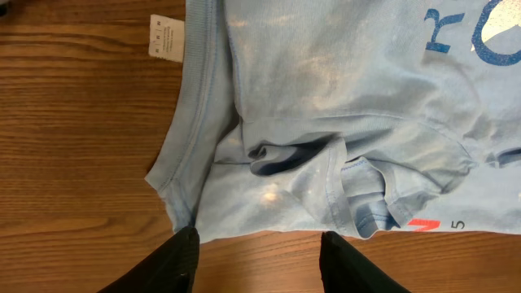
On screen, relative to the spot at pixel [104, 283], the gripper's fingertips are higher.
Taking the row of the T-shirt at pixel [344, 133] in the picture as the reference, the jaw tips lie below it.
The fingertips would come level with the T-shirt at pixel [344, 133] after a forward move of 11.6 cm.
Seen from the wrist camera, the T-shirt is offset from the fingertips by 6.4 cm right.
